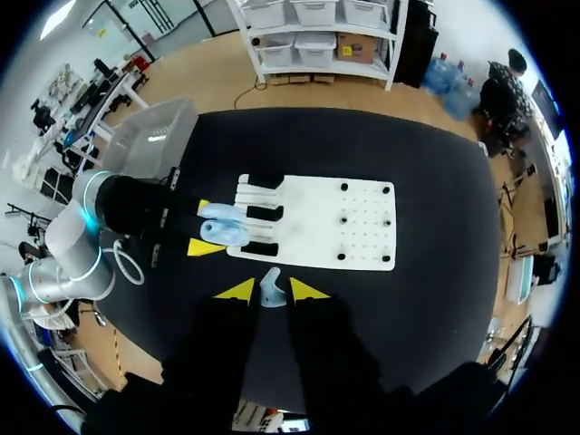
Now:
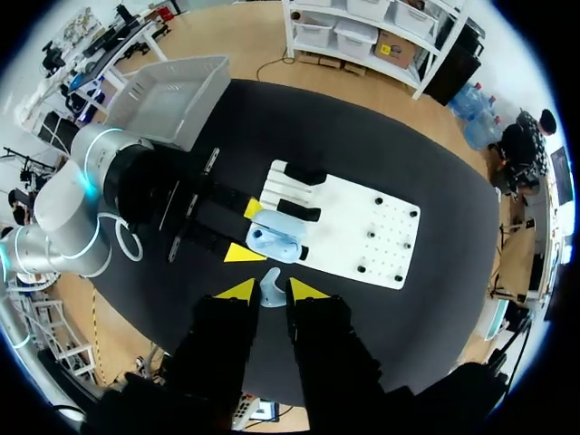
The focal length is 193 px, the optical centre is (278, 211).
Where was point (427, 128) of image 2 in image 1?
[406, 115]
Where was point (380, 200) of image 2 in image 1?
[345, 186]
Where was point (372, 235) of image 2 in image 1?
[345, 220]
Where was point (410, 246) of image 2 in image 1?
[390, 223]
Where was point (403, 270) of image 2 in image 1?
[390, 249]
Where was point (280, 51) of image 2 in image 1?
[252, 79]
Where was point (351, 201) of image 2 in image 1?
[316, 194]
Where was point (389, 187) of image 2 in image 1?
[357, 172]
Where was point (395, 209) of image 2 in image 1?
[365, 191]
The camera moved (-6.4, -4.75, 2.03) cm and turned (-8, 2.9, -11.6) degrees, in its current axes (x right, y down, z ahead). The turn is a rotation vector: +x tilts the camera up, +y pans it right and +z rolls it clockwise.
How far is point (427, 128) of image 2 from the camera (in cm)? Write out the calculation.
In image 1: (406, 115)
Lens distortion: too large to triangulate
Depth ≈ 107.4 cm
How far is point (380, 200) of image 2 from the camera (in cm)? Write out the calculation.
In image 1: (345, 186)
Lens distortion: too large to triangulate
Depth ≈ 30.0 cm
